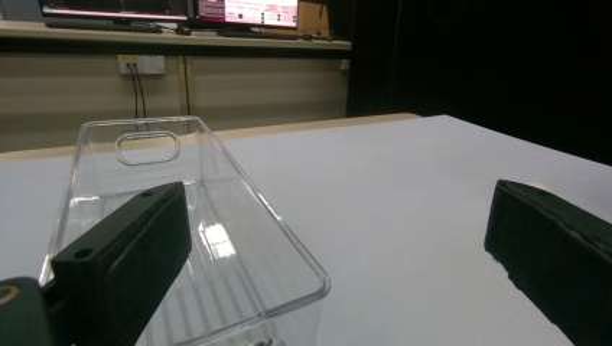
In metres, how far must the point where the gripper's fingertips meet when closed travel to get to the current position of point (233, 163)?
0.125

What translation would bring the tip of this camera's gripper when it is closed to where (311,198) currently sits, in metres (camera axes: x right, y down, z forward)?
(-0.004, 0.019, 0.222)

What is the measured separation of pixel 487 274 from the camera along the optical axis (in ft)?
0.814

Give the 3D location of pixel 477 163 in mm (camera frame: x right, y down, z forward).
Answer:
(251, -14, 458)

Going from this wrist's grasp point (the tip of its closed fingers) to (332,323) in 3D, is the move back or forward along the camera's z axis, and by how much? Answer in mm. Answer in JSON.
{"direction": "forward", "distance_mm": 85}

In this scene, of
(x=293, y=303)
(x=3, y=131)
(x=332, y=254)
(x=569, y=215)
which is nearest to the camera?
(x=569, y=215)

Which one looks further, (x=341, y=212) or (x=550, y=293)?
(x=341, y=212)

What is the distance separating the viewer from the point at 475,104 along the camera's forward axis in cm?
110.3

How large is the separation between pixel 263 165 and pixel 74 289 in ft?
1.140

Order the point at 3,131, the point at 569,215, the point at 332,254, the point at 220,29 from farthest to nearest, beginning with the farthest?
the point at 220,29 > the point at 3,131 > the point at 332,254 > the point at 569,215

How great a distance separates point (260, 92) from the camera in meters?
1.688

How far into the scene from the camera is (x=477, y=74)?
109.2 centimetres

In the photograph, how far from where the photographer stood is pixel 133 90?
4.481 ft

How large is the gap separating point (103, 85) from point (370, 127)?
4.085ft

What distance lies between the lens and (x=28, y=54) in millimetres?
1152

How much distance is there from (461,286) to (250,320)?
0.186 meters

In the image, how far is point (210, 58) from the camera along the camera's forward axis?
4.898 ft

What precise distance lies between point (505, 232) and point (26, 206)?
1.216 feet

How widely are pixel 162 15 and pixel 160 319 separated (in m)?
1.818

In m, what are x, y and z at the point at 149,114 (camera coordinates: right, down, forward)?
(-0.727, -0.273, 1.447)

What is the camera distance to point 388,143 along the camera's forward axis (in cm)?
50.9

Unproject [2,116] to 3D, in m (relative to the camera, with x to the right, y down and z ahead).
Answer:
(-1.155, -0.218, 1.183)

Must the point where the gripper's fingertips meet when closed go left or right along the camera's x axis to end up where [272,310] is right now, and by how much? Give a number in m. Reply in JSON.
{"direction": "left", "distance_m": 0.022}

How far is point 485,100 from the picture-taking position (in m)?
1.065

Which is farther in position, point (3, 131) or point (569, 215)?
point (3, 131)

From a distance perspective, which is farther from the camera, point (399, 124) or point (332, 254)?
point (399, 124)

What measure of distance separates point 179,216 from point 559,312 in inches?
3.44
